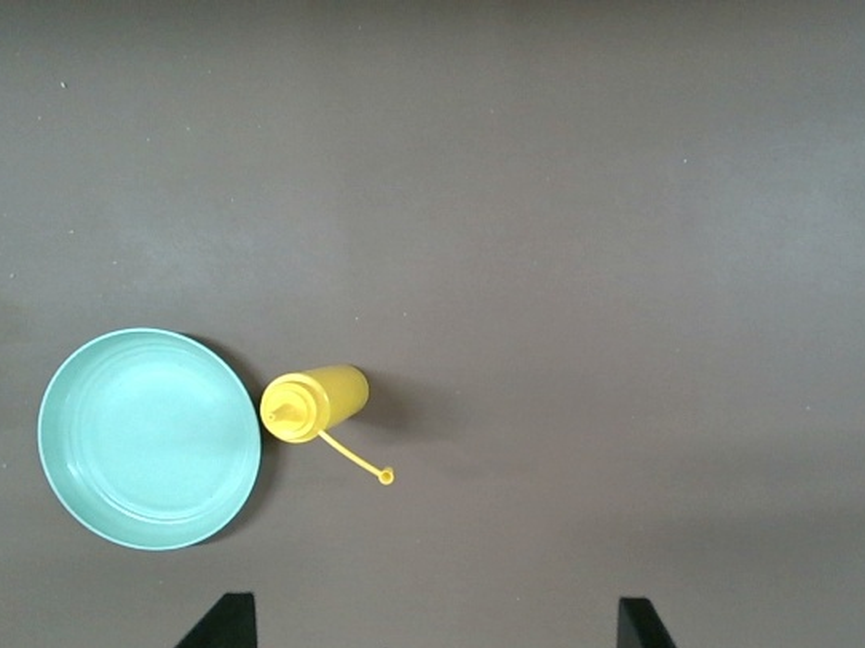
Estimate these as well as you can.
> How far should the hand move laterally to line up with the yellow bottle? Measure in meters.
Left: 0.104 meters.
> How far in front of the tool tip does the yellow bottle sit along the tool axis, ignoring sideways offset? Measure in meters.
0.251 meters.
> how far is the yellow bottle off the gripper line vertically in the hand cam
Measure in meters.
Up: 0.019 meters.
